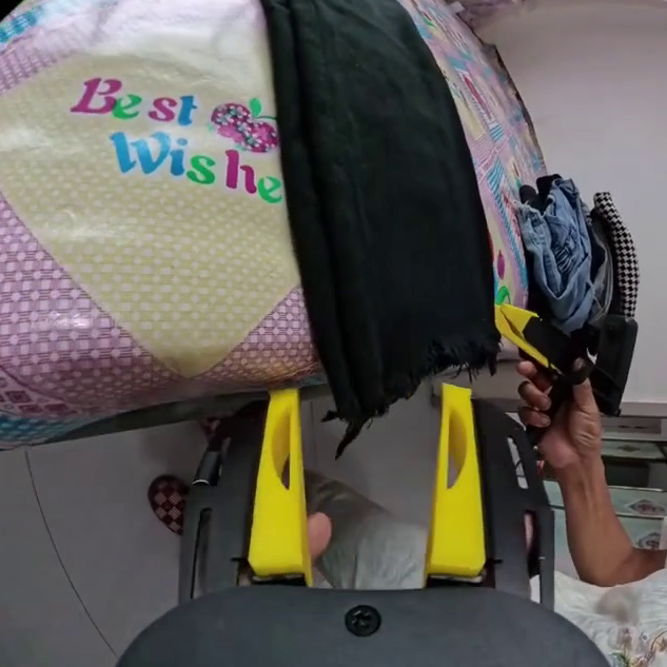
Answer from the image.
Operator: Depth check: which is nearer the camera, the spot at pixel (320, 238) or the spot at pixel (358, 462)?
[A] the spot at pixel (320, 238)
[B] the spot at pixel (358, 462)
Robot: A
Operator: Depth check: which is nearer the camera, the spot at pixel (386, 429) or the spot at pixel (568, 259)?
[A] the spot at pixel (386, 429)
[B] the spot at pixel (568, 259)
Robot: B
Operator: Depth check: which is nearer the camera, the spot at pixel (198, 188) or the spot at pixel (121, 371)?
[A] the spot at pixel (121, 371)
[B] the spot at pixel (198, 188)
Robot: A
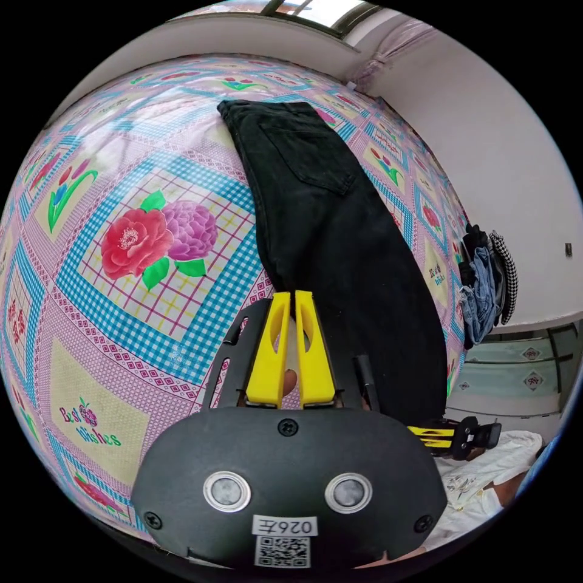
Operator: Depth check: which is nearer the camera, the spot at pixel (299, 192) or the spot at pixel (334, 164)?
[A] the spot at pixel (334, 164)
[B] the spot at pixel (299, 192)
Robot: B
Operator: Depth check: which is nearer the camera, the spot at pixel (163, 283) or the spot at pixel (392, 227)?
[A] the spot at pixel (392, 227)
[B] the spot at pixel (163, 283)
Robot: B
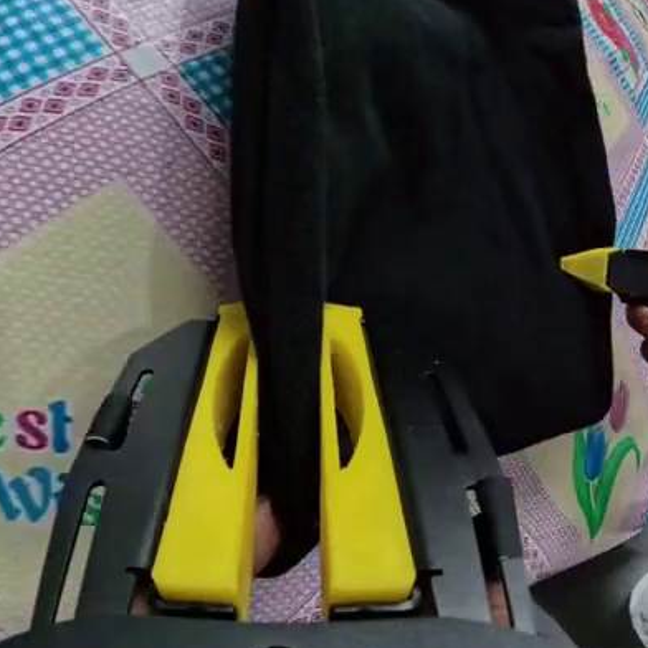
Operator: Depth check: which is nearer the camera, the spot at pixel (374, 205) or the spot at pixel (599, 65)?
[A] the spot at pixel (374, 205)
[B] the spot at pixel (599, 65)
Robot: A
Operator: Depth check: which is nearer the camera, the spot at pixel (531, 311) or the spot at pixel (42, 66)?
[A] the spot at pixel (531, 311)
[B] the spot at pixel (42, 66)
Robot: B
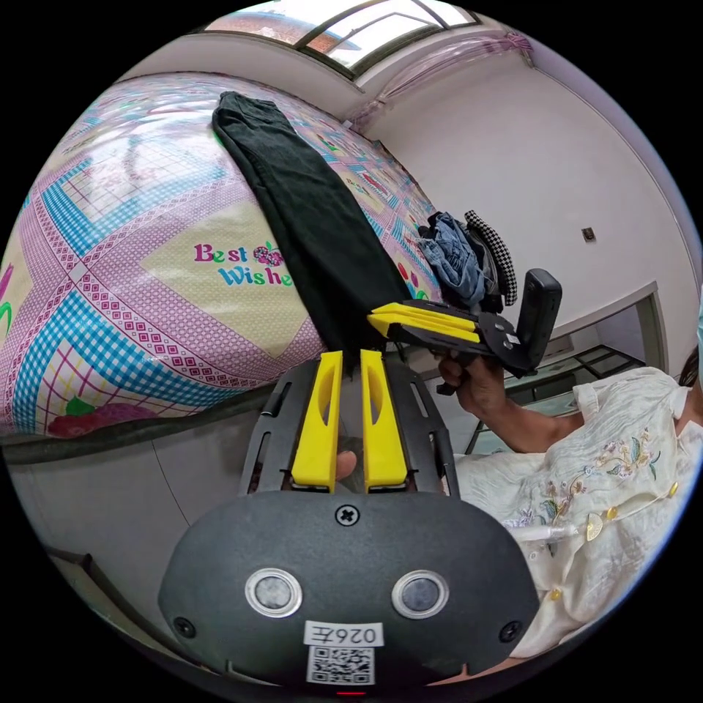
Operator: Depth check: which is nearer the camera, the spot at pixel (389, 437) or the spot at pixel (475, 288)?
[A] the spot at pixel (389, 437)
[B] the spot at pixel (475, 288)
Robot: A
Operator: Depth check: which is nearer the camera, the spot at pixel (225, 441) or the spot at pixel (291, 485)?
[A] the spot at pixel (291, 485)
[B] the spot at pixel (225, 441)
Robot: A
